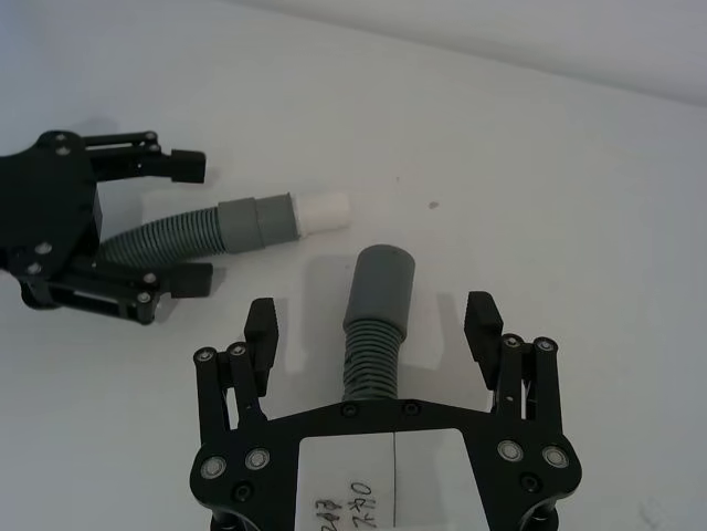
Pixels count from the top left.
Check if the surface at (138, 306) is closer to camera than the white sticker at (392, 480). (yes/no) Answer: No.
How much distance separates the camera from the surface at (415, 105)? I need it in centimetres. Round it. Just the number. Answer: 27
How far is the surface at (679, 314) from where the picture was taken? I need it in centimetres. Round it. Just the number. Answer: 19
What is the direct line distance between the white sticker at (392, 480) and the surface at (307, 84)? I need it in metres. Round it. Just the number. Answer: 0.26
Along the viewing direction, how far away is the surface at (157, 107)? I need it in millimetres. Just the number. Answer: 282
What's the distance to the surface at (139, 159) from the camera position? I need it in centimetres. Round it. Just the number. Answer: 20
